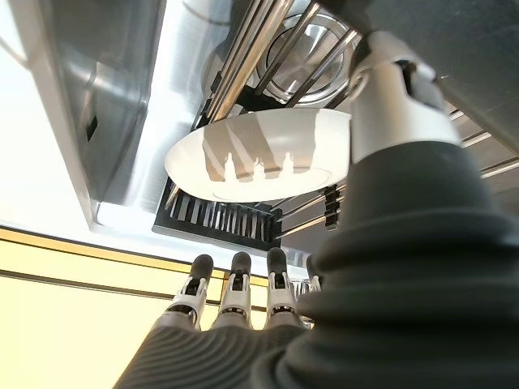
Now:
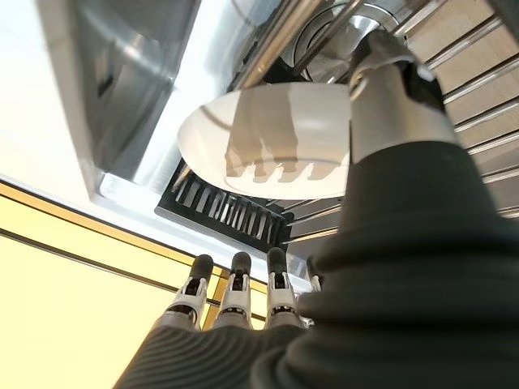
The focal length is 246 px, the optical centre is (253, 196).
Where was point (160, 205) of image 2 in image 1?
[157, 223]
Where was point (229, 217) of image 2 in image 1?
[222, 223]
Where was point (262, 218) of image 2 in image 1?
[253, 218]
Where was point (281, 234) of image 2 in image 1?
[273, 230]
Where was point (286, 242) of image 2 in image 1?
[279, 237]
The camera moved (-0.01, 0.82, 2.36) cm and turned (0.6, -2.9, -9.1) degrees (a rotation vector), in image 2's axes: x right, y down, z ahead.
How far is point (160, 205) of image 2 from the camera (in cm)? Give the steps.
Match in image 1: (157, 223)
Lens distortion: small
Without the rotation = (157, 223) rotated by (-0.6, 2.9, 9.1) degrees = (168, 211)
Disparity in x = 168 - 160 = 8 px, too small to triangulate
Depth by eye ≈ 31.5 cm
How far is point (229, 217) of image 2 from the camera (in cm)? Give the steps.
Match in image 1: (222, 223)
Lens distortion: small
Without the rotation = (222, 223) rotated by (-0.6, 2.9, 9.1) degrees = (230, 221)
Disparity in y = 221 - 217 = 4 px, too small to triangulate
Depth by eye ≈ 34.0 cm
